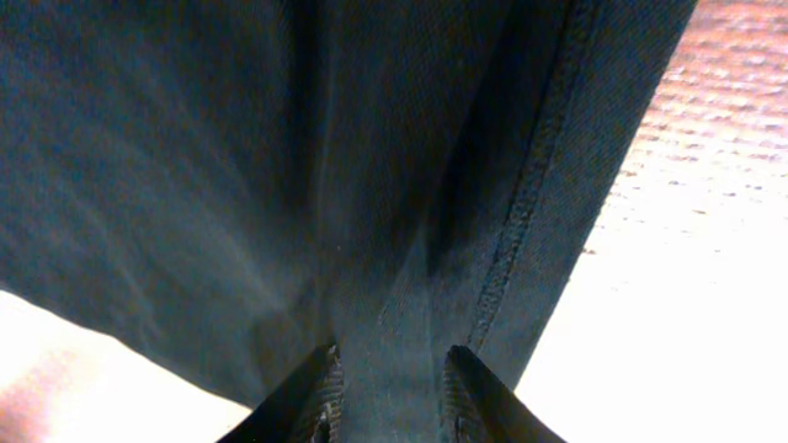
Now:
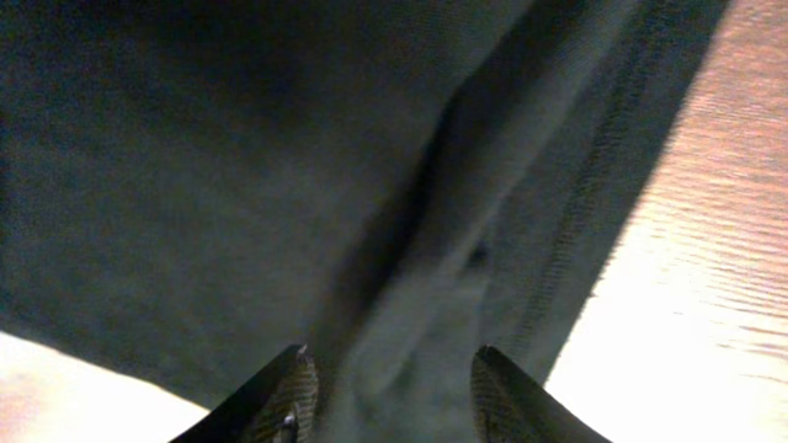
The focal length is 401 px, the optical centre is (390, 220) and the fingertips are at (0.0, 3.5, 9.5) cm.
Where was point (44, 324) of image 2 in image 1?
[6, 276]
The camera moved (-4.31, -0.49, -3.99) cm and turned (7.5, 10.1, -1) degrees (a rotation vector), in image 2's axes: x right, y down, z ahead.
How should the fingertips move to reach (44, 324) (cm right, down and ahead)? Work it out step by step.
Same point in image 1: (6, 276)
Lens distortion: small
Corrected for the turn = (6, 276) rotated by (-7.5, -10.1, 1) degrees = (-177, 341)
Shift in x = -177 − 44 = -221 px
Pixels from centre = -177 − 390 = -567 px
Depth = (focal length × move right − pixels from centre × move ahead) / shift = (401 × (-4.31) − (-567) × (-3.99)) / (-221) = (-1728.31 − 2262.33) / (-221) = -3990.64 / (-221) = 18.1 cm
Right of the camera ≈ -15.8 cm
Down from the camera ≈ 4.7 cm
From the fingertips = (right, down, depth) − fingertips = (-15.8, 4.7, 18.1) − (0.0, 3.5, 9.5) = (-15.8, 1.2, 8.6) cm
Is that point where the fingertips would close? no
